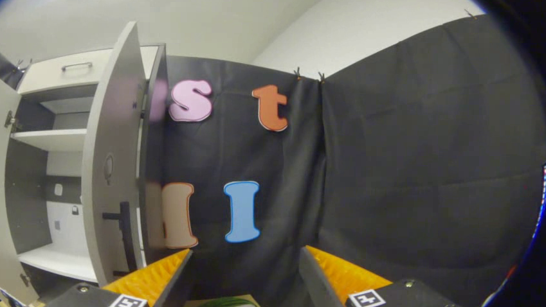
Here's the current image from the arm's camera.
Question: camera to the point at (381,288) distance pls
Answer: About 71 mm.

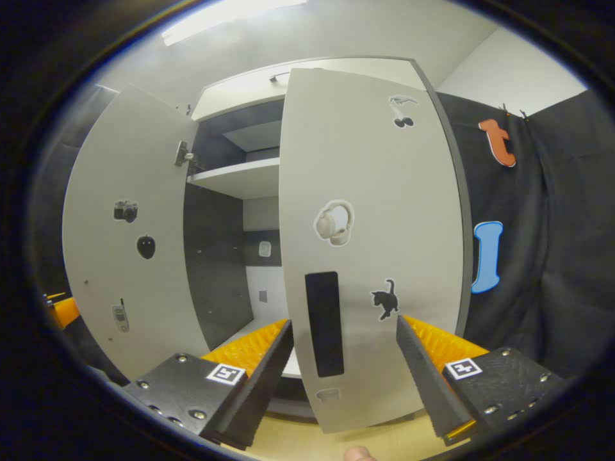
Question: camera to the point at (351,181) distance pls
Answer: About 240 mm.

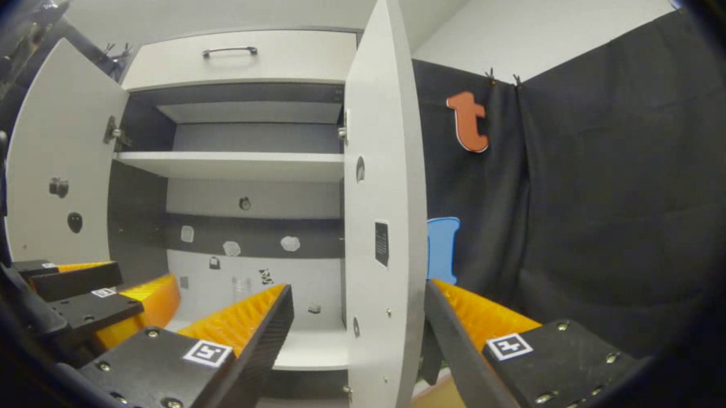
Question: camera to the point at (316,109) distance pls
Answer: About 549 mm.

